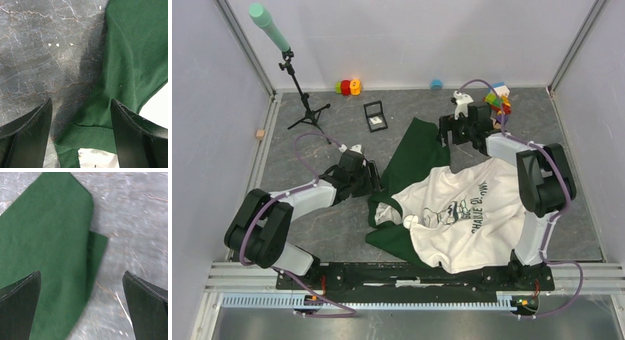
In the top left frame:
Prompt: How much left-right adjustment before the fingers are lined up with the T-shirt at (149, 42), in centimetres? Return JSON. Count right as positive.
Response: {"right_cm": 8.0}

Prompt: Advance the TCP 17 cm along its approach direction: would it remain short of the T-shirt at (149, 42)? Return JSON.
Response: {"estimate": false}

